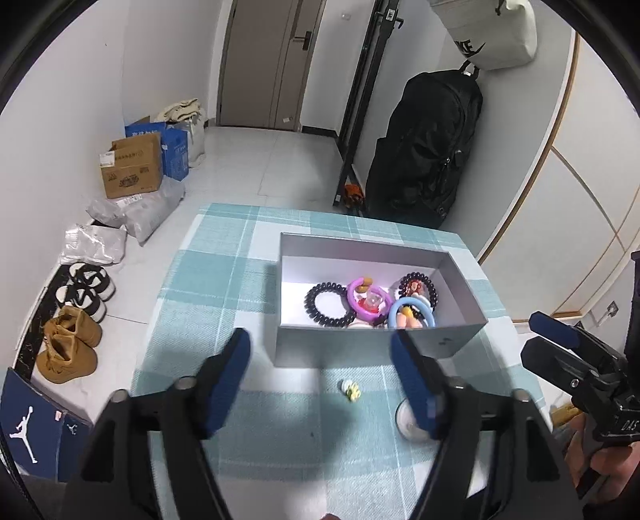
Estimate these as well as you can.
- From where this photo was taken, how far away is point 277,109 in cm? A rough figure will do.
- 199 cm
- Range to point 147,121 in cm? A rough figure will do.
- 93 cm
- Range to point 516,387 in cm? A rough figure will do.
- 20 cm
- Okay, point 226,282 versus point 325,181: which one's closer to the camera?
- point 226,282
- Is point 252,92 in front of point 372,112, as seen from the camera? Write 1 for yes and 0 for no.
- 0
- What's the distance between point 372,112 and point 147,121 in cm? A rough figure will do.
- 126 cm
